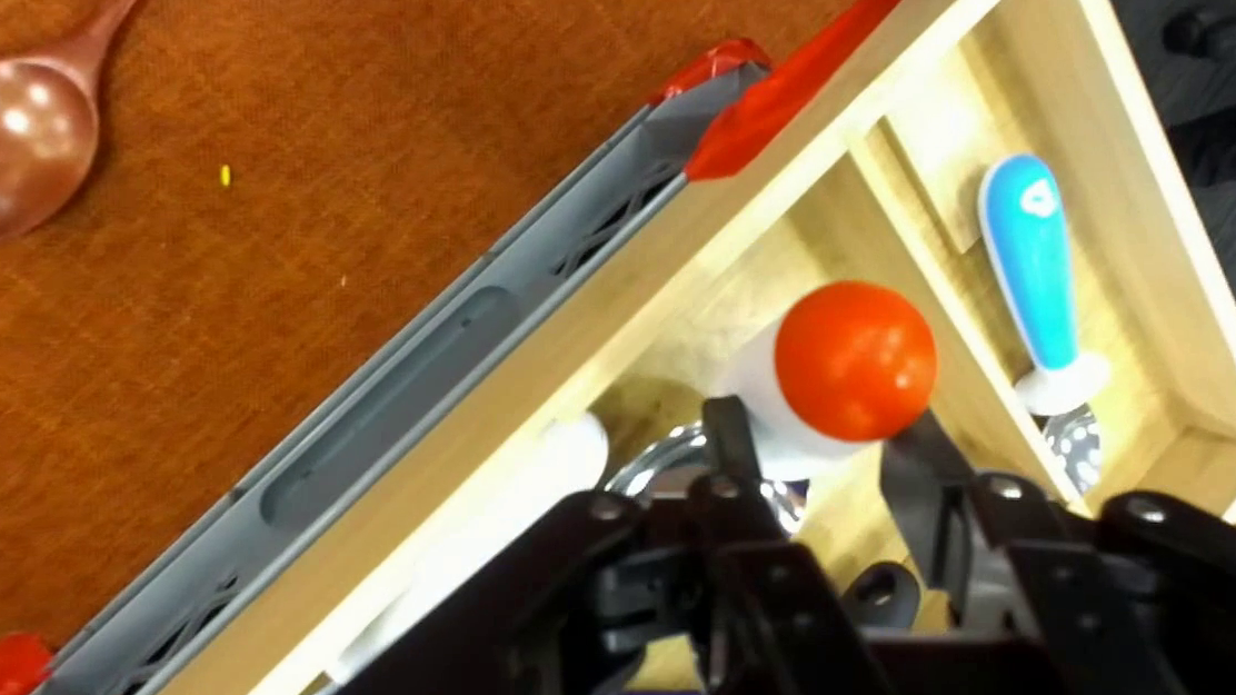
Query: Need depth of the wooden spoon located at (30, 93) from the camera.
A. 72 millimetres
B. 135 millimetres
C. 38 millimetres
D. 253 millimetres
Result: D
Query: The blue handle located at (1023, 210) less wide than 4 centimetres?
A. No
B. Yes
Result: B
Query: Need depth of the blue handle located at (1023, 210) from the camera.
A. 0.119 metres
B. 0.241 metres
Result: B
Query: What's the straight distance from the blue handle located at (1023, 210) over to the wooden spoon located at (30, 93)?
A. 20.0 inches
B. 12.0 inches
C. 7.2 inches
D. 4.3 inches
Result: B
